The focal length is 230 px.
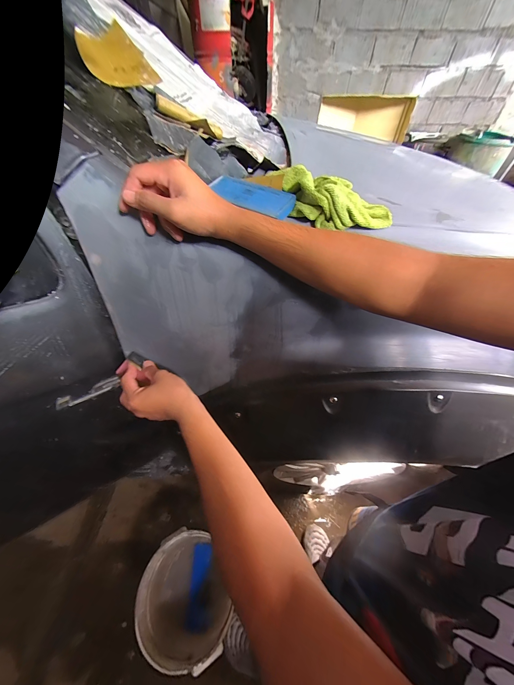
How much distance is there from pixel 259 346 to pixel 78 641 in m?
1.344

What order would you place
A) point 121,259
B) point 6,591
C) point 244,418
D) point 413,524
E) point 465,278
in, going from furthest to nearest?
point 6,591 > point 244,418 > point 121,259 > point 413,524 > point 465,278

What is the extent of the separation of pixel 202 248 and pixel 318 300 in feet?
0.622

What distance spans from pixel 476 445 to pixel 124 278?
68.0cm

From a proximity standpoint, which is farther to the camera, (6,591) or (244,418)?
(6,591)

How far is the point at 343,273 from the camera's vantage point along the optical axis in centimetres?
26.6

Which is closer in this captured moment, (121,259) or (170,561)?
(121,259)

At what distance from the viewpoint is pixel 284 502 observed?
1160 millimetres

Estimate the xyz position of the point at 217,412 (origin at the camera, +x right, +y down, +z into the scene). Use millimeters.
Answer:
(-78, 140, 467)

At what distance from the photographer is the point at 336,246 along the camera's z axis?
0.260m

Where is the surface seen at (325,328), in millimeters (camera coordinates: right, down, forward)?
(115, -24, 392)

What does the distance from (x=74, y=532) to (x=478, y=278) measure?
1.644 m

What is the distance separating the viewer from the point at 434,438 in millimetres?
439

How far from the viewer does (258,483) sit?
29.9cm

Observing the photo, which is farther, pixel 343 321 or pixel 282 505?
pixel 282 505

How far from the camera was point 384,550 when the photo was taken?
0.279 metres

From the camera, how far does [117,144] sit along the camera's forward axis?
1.122ft

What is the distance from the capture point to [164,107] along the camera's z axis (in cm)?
43.3

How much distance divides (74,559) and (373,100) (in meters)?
3.373

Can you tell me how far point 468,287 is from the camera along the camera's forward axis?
8.57 inches

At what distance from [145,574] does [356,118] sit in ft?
10.463

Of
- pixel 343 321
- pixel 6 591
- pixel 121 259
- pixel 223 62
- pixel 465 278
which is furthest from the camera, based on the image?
pixel 223 62

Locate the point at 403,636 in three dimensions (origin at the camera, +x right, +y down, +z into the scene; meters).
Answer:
(0.104, 0.208, 0.166)
